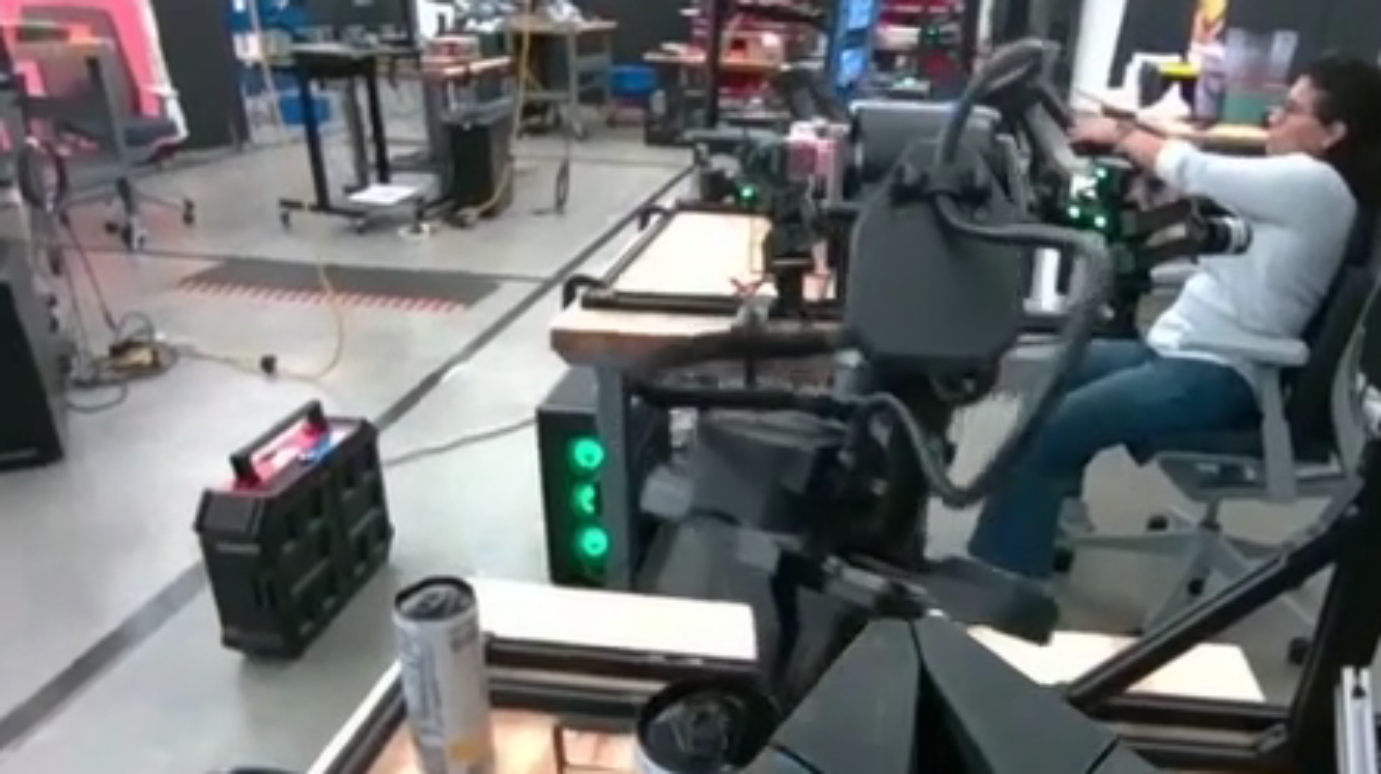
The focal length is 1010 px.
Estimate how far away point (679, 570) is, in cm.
218.8
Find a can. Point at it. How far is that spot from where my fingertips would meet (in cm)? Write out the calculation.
Where the fingertips would meet: pixel (918, 669), depth ≈ 11.0 cm
Can: pixel (440, 645), depth ≈ 68.3 cm
Forward = object depth - fingertip depth = 68.3 - 11.0 = 57.3 cm
Right of the fingertips ≈ -27.1 cm
Down from the fingertips ≈ 8.4 cm
Total distance = sqrt(forward^2 + right^2 + down^2) = sqrt(57.3^2 + (-27.1)^2 + 8.4^2) = 63.9 cm
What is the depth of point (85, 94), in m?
4.632
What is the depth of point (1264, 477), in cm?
197.9
